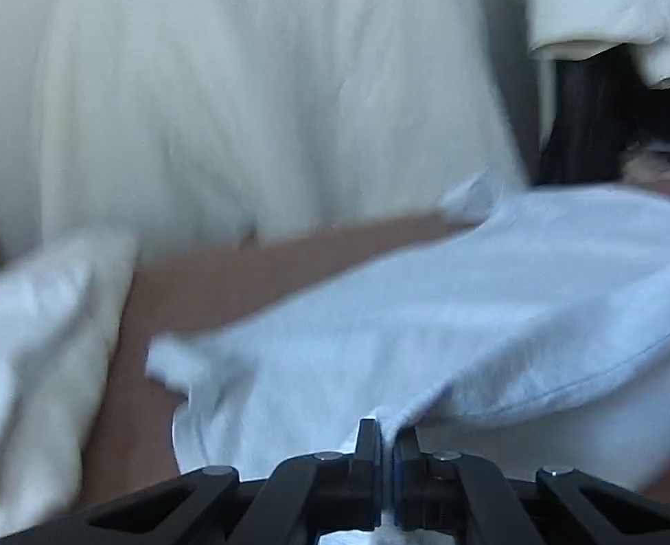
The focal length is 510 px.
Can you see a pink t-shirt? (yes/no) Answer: no
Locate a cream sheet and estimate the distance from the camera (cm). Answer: (238, 80), 75.7 cm
